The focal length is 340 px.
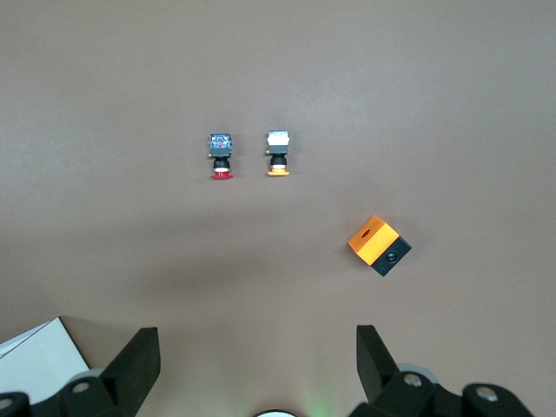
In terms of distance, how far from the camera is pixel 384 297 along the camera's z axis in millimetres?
656

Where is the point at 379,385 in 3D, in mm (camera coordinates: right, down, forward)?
(35, 62, 119)

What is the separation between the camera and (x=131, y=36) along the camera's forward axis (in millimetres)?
574

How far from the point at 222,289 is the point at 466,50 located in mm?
618

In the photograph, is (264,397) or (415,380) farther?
(264,397)

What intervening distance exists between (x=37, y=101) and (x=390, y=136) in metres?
0.633

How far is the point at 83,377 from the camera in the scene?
0.375ft

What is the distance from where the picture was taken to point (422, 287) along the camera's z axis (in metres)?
0.652

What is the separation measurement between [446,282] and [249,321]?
1.285ft

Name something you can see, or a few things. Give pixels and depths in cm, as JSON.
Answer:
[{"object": "button", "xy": [222, 155], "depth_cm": 58.1}]

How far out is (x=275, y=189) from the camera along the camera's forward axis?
620 millimetres

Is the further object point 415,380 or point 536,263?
point 536,263

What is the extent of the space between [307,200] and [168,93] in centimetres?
31.4

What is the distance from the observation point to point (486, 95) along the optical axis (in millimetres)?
592

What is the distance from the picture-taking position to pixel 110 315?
25.99 inches

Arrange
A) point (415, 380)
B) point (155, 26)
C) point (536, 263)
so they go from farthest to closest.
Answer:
point (536, 263) > point (155, 26) > point (415, 380)

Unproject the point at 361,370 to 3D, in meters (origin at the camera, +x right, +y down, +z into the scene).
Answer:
(0.035, 0.068, 0.142)

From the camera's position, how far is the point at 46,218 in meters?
0.628
